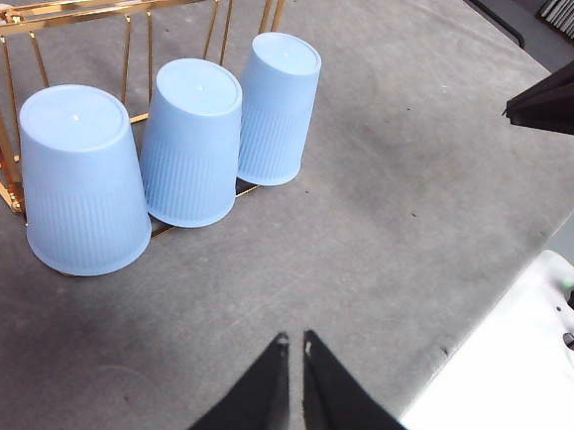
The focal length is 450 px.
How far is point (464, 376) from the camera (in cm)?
41.8
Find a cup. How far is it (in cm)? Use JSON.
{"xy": [88, 228], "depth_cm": 28.5}
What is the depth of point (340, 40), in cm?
66.7
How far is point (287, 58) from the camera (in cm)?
34.0
